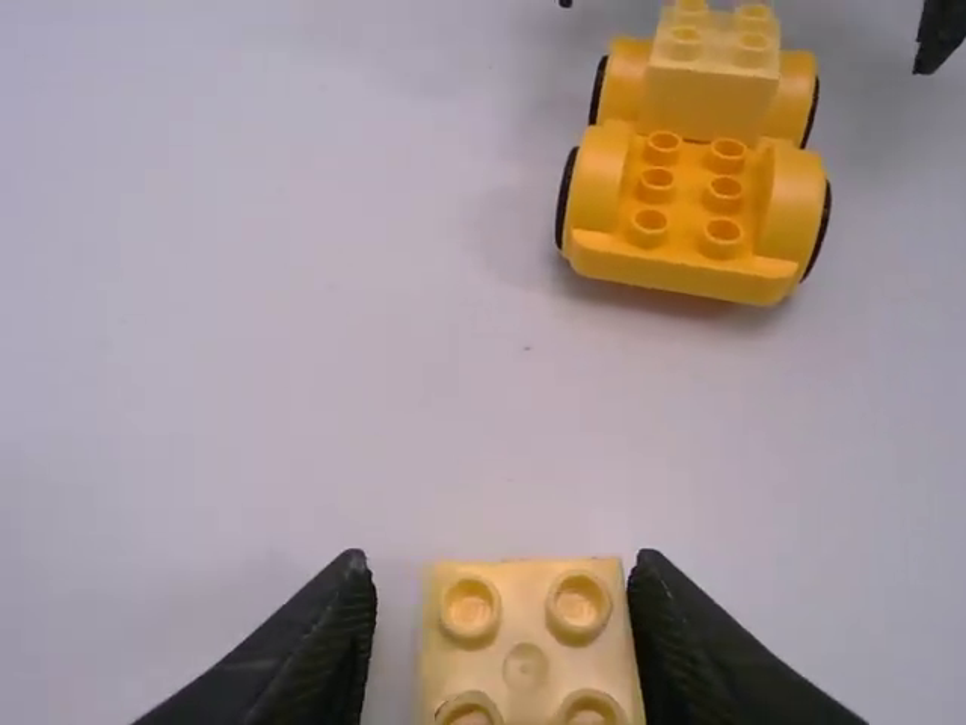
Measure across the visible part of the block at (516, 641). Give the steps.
Physical size ≈ 3.0 cm
Opposite edges: (423, 641), (631, 641)
Size in pixels = 631 - 423 = 208 px
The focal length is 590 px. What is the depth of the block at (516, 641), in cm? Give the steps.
Depth = focal length · physical size / size in pixels = 590 · 3.0 / 208 = 8.5 cm
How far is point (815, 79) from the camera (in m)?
0.155
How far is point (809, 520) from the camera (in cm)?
11.7
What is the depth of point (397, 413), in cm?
13.5
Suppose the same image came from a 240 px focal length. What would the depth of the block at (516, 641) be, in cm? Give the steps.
Depth = focal length · physical size / size in pixels = 240 · 3.0 / 208 = 3.5 cm
